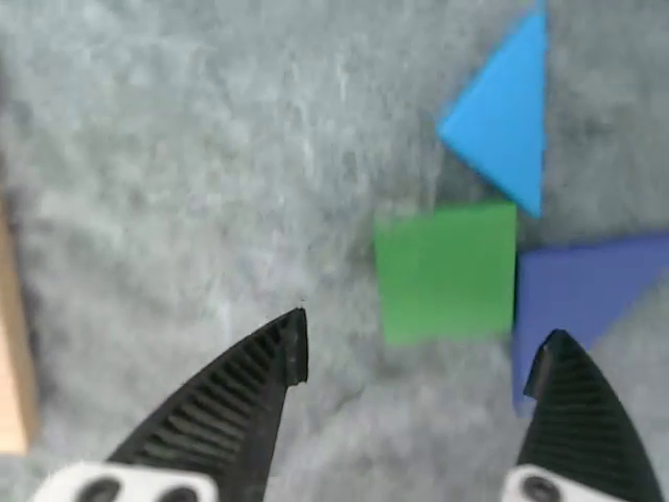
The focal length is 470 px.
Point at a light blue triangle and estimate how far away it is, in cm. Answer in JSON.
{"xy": [506, 121], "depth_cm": 11.6}
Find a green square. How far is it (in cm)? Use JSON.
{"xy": [448, 272], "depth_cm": 12.9}
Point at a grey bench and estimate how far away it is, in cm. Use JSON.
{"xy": [158, 158], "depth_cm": 12.5}
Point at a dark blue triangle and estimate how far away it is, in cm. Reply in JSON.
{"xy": [585, 288], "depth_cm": 13.3}
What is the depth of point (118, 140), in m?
0.124
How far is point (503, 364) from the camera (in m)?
0.149
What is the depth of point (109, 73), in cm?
11.8
